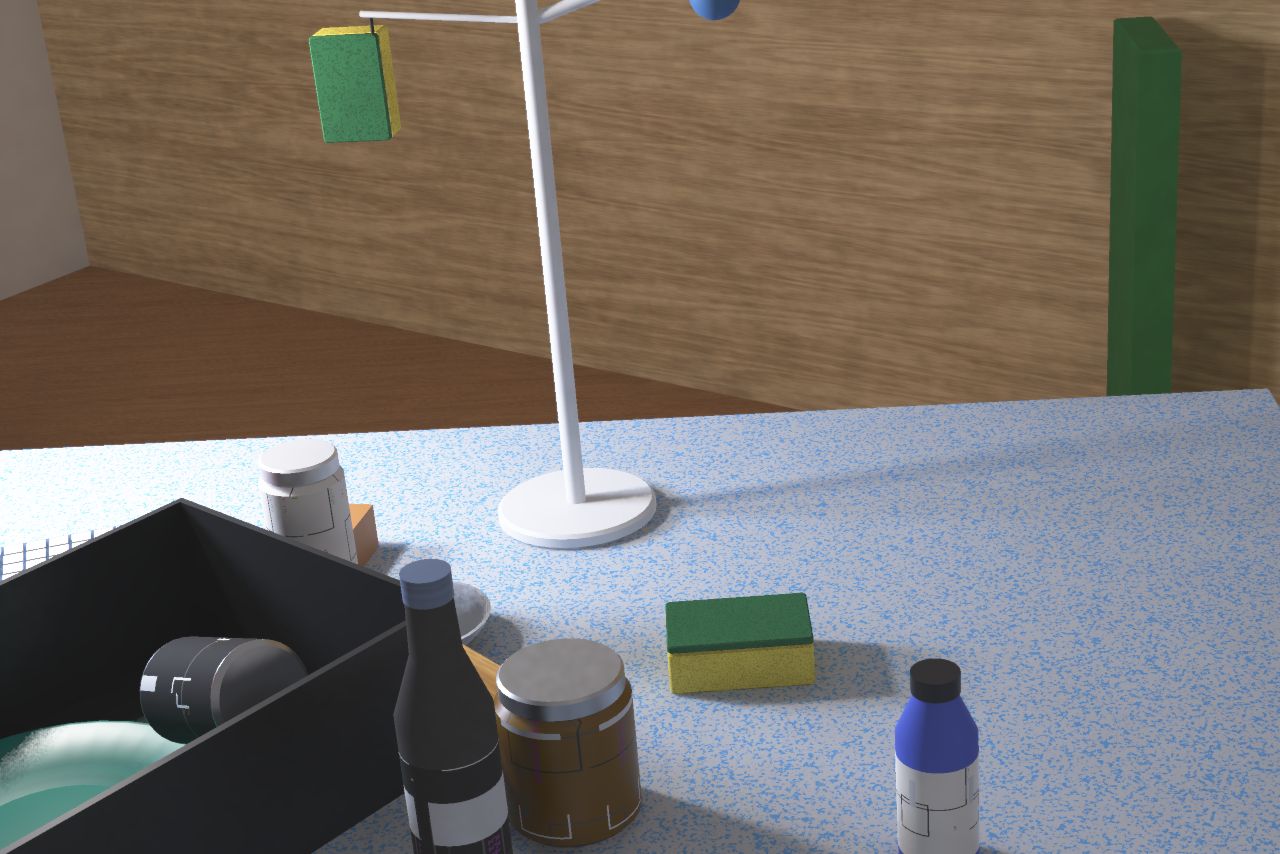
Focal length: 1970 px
- Which has the larger depth value, the bottle @ (446, 727) or the sponge @ (739, 643)?
- The sponge
- What distance separates the can @ (212, 682) from the camera?
- 1.27 metres
- Does the spot at pixel (831, 142) lie farther from the camera than the jar @ (567, 742)? Yes or no?
- Yes
- How far off is the spot at pixel (697, 657) from whoever took this picture?
- 1.42 metres
- Of the two, the spot at pixel (324, 555) and the spot at pixel (715, 554), which is closest to the camera?
- The spot at pixel (324, 555)
- In this picture, how far from the camera is the spot at pixel (208, 303)?
- 4.85 metres
- is the spot at pixel (557, 747) further away than 2 metres from cam
Yes or no?
- No
